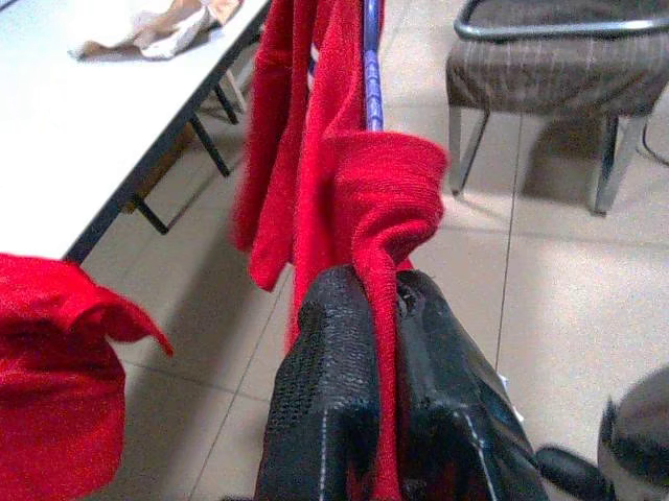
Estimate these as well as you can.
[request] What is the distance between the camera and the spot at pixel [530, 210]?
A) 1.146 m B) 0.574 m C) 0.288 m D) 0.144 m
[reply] A) 1.146 m
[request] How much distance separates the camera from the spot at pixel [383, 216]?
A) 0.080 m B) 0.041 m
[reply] A) 0.080 m
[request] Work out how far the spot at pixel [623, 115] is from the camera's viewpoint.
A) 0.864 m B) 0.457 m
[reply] A) 0.864 m
